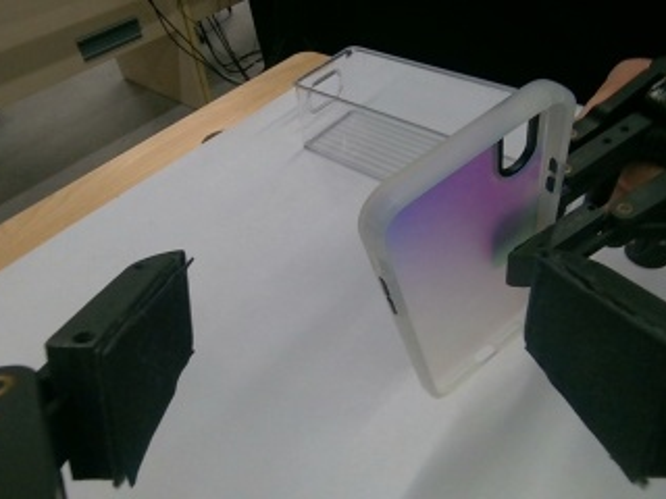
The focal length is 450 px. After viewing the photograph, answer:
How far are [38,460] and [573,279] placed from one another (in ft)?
0.282

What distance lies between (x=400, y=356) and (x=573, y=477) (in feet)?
0.378

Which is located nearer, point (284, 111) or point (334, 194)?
point (334, 194)

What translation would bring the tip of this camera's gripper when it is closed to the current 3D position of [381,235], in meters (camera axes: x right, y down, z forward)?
(0.008, -0.010, 0.013)

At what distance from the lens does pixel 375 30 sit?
120.3cm

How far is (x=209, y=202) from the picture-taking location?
42.7 cm

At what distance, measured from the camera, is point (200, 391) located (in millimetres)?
294

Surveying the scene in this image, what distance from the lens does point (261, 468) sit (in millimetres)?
260

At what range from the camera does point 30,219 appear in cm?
45.2

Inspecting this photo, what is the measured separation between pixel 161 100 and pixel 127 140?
0.298 metres

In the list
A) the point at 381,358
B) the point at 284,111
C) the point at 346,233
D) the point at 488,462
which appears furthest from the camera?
the point at 284,111

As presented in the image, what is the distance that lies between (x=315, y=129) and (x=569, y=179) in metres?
0.311

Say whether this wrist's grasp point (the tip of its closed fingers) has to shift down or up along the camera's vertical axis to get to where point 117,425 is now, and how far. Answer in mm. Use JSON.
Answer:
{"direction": "down", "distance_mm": 22}

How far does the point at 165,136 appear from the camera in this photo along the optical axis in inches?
21.57

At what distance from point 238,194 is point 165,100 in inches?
65.52

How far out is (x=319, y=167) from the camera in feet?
1.499

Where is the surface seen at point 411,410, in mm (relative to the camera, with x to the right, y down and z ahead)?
(48, 100, 281)

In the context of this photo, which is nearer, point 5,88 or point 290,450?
point 290,450

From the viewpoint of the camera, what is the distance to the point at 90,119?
5.869ft

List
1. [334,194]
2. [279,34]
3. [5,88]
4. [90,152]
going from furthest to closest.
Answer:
[90,152] → [279,34] → [5,88] → [334,194]

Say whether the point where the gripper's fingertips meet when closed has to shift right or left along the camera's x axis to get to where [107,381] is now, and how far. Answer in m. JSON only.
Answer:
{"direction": "left", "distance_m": 0.040}

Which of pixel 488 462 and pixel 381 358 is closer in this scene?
pixel 488 462

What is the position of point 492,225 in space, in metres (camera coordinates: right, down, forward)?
(0.057, -0.009, 0.164)

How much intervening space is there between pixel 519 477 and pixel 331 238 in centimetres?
21.7

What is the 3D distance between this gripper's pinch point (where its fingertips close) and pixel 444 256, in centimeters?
5.4

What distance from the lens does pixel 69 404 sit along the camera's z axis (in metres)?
0.067

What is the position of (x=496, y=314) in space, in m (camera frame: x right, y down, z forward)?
(0.073, 0.029, 0.206)
